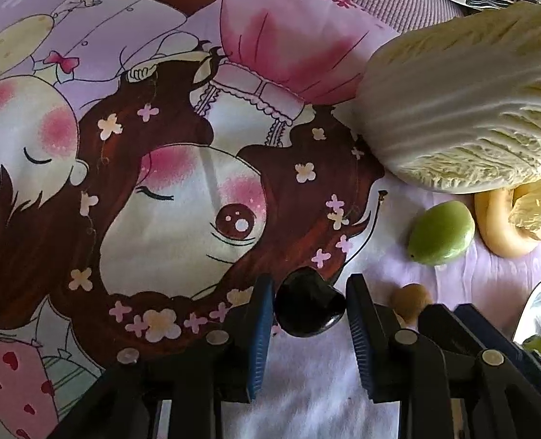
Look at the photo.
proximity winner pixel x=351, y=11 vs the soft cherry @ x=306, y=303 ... soft cherry @ x=306, y=303
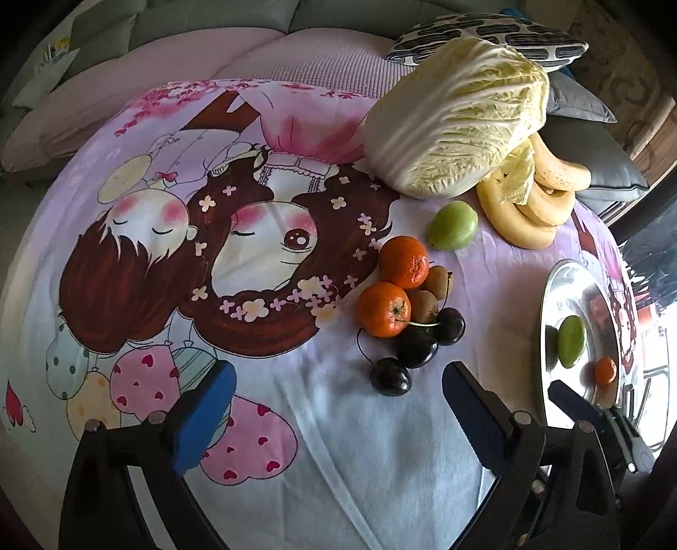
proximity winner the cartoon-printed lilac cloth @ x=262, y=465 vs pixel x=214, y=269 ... cartoon-printed lilac cloth @ x=262, y=465
